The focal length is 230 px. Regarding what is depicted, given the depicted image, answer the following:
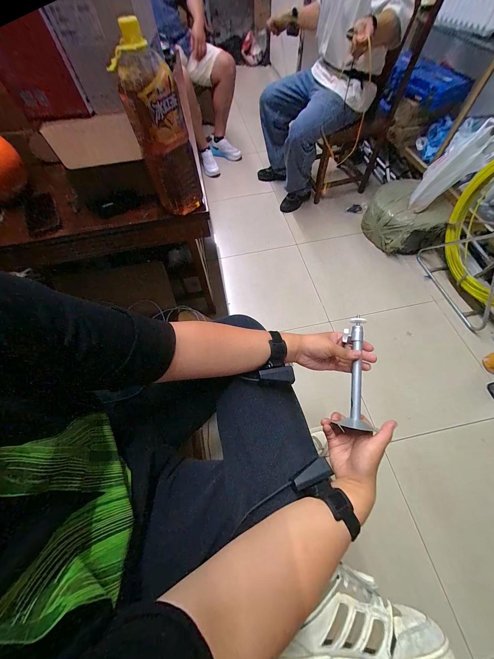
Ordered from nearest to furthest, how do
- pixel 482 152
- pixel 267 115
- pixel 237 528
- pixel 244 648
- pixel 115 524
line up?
pixel 244 648 → pixel 115 524 → pixel 237 528 → pixel 482 152 → pixel 267 115

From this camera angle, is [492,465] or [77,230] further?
[492,465]

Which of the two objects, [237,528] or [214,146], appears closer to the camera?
[237,528]

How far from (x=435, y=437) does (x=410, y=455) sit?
0.483 feet

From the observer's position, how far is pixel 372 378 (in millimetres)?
1103

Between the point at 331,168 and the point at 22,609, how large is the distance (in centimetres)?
252.1

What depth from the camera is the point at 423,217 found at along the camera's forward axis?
1306 millimetres

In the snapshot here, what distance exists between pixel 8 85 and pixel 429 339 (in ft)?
5.650

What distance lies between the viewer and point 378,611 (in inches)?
12.75

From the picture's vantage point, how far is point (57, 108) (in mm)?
511

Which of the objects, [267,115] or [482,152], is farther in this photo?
[267,115]

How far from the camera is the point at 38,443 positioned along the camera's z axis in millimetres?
225

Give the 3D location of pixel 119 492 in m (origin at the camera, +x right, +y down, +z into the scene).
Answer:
(-0.180, 0.231, 0.332)

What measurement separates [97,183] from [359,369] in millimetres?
787

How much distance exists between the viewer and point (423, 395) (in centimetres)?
108.8

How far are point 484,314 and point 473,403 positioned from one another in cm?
47.2

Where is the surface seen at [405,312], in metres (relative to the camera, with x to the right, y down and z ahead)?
(0.877, -0.096, 1.293)

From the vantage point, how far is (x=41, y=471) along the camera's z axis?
23.2 cm

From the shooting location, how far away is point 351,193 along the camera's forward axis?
1816 mm

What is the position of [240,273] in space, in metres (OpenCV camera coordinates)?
(-0.045, -0.358, 1.495)

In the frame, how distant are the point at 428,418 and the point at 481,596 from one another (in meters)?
0.560

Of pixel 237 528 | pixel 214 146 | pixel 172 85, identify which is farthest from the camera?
pixel 214 146

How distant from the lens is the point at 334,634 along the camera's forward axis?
0.997ft
